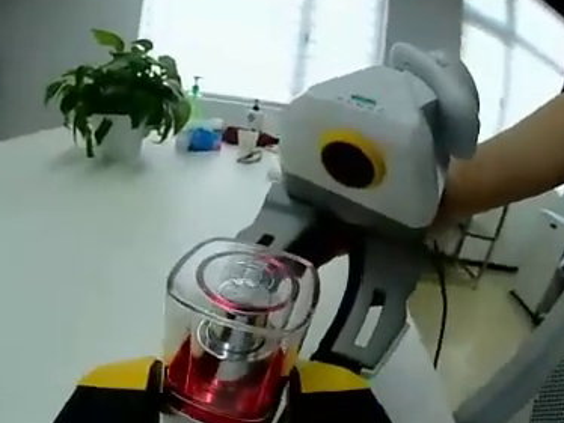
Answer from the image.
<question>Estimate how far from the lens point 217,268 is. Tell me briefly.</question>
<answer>About 8.8 centimeters from the camera.</answer>
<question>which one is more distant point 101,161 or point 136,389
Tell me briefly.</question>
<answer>Point 101,161 sits farther back.</answer>
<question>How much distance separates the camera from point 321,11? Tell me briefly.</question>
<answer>Its depth is about 196.4 centimeters.</answer>
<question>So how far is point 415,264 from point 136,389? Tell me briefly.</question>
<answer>Straight line: 12.7 centimeters.</answer>
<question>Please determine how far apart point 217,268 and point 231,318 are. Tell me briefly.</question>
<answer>Just about 1.7 centimeters.</answer>
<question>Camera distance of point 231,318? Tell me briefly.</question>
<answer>Close to 7.6 centimeters.</answer>
